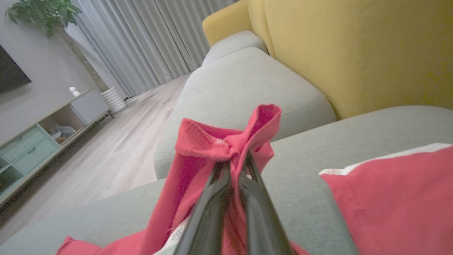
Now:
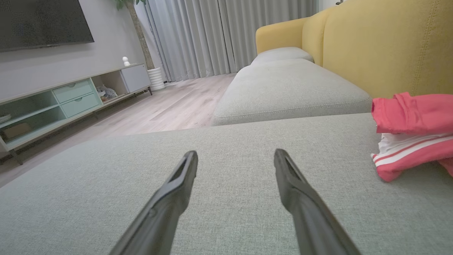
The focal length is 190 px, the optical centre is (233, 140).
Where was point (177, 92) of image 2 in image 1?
[139, 108]
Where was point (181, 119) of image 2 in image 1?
[145, 143]
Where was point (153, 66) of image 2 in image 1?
[106, 86]
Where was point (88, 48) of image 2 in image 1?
[27, 90]
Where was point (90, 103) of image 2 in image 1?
[46, 150]
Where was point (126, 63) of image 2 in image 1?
[76, 93]
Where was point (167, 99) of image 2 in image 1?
[129, 119]
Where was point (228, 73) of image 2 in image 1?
[188, 72]
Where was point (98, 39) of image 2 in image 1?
[35, 78]
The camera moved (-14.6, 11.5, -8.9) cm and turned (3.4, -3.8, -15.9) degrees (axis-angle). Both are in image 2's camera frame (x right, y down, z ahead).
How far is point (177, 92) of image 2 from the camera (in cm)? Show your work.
In image 1: (139, 108)
Lens distortion: small
With the camera's turn undone = (139, 108) rotated by (-3.4, 3.8, 15.9) degrees = (165, 98)
Shift in x = 165 − 177 = -12 px
Pixels from centre = 165 − 233 = -68 px
Depth = (focal length × move right − pixels from centre × move ahead) / shift = (190 × (-14.6) − (-68) × (-8.9)) / (-12) = (-2774 − 605.2) / (-12) = -3379.2 / (-12) = 281.6 cm
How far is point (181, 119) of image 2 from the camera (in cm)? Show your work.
In image 1: (145, 143)
Lens distortion: small
With the camera's turn undone = (145, 143) rotated by (-3.4, 3.8, 15.9) degrees = (161, 132)
Shift in x = 161 − 181 = -20 px
Pixels from centre = 161 − 233 = -72 px
Depth = (focal length × move right − pixels from centre × move ahead) / shift = (190 × (-14.6) − (-72) × (-8.9)) / (-20) = (-2774 − 640.8) / (-20) = -3414.8 / (-20) = 170.7 cm
